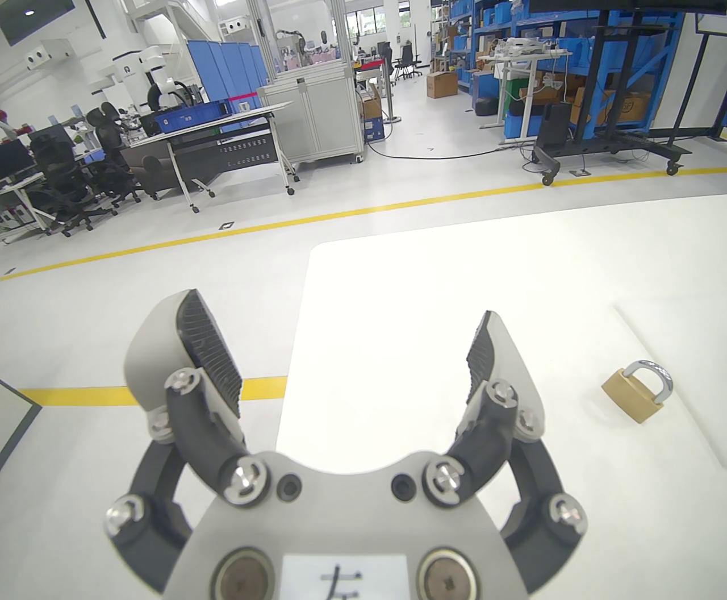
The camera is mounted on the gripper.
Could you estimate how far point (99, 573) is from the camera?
The distance between the camera and point (99, 573) comes out to 0.76m.
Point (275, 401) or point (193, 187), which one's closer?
Comparing how far point (193, 187) and point (275, 401) are from the camera, the nearer is point (275, 401).
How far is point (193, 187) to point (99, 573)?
In the real scene, point (193, 187) and point (99, 573) are separated by 3.51m, point to point.
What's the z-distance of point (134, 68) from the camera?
In camera coordinates, point (134, 68) has a depth of 2.65m.
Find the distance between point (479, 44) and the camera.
The depth at point (479, 44) is 4.48m.
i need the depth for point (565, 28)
Measured from the camera, point (565, 28) is 2.69m away.
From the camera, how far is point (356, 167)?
The distance from the camera to point (356, 167) is 2.91m.
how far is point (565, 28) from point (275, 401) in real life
The distance of point (275, 401) from point (565, 28) is about 4.69m.
